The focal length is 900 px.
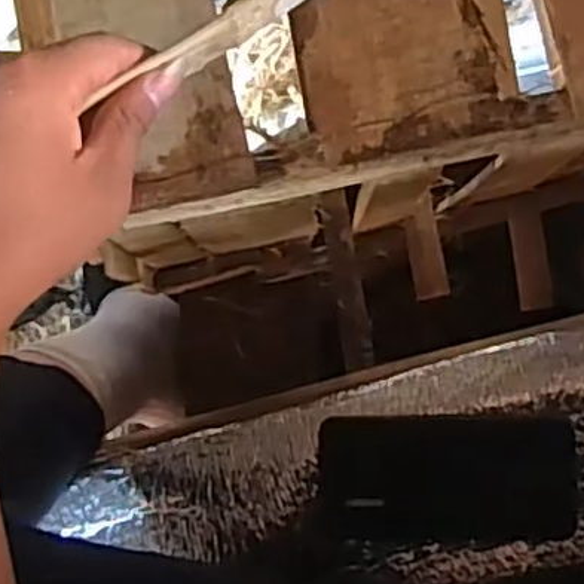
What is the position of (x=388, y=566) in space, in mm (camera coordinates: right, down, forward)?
(62, 175, 583)

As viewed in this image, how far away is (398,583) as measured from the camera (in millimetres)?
581

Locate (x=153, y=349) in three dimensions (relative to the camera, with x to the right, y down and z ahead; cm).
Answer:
(-11.2, 4.7, 73.8)

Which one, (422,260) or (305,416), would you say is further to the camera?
(422,260)

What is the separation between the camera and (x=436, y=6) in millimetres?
414

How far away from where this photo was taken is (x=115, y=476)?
2.036 ft

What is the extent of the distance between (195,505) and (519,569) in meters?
0.212

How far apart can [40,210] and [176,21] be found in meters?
0.145

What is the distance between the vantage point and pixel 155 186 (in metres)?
0.410

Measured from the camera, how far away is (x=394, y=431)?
1.922 ft

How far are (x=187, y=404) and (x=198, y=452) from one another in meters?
0.150

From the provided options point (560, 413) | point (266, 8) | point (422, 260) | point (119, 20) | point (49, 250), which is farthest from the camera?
point (422, 260)

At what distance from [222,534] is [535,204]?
0.351 meters

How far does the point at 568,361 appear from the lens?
560 millimetres

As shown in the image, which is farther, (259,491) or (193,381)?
(193,381)

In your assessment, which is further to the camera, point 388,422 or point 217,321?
point 217,321

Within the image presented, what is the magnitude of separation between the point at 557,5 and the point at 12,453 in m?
0.416

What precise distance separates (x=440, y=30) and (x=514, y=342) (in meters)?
0.242

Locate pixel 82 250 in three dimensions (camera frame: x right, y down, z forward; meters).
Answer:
(-0.079, -0.016, 0.339)

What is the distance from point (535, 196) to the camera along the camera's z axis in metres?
0.710

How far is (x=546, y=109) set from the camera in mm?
407

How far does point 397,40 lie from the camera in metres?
0.413

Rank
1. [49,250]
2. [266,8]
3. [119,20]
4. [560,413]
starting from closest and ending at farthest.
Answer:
[49,250], [266,8], [119,20], [560,413]
